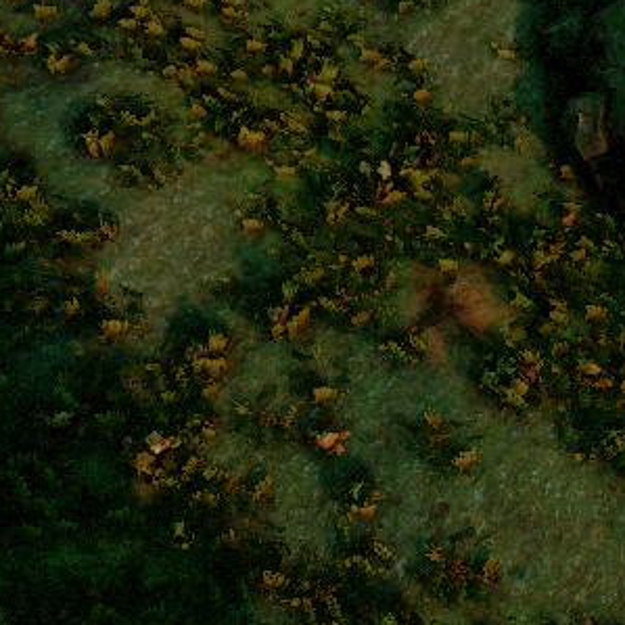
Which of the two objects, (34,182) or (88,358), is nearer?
(88,358)

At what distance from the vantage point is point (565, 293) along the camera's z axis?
8.28m

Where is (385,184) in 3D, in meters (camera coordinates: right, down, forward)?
(0.99, -1.68, 8.69)

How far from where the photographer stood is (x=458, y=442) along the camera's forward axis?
745 cm

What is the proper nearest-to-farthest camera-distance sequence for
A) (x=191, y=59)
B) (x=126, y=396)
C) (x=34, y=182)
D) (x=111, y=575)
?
(x=111, y=575)
(x=126, y=396)
(x=34, y=182)
(x=191, y=59)

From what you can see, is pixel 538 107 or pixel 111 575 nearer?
pixel 111 575

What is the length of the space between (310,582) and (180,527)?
146 cm

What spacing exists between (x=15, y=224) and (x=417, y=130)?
17.0ft

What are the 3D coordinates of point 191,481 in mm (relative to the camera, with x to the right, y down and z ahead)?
(-1259, 1810, 7431)

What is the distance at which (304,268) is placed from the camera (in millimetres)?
8254

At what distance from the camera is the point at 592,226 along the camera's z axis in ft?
29.4

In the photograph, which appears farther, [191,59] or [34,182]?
[191,59]

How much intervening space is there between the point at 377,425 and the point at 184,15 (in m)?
6.20

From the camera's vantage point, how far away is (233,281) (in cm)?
824

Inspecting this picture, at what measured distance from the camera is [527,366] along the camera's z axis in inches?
302

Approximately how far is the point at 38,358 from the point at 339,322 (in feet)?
10.7

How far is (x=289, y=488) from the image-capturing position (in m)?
7.51

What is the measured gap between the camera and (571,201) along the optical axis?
9130 millimetres

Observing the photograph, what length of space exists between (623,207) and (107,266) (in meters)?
6.74

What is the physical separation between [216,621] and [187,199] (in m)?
4.80

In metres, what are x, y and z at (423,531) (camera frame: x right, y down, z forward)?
(1.23, 2.38, 7.24)

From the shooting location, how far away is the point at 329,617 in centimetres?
705

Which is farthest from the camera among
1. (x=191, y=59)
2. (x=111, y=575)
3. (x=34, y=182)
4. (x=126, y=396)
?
(x=191, y=59)
